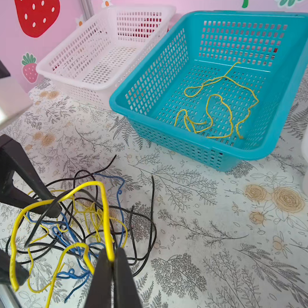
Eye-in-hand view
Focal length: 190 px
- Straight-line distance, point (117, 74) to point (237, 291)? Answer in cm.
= 39.0
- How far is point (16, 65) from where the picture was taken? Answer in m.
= 0.577
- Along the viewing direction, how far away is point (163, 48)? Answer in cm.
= 44.7
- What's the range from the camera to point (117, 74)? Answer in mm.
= 397
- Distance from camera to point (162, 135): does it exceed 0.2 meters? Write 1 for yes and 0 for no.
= 1
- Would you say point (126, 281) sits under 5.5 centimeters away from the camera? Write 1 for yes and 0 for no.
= 0
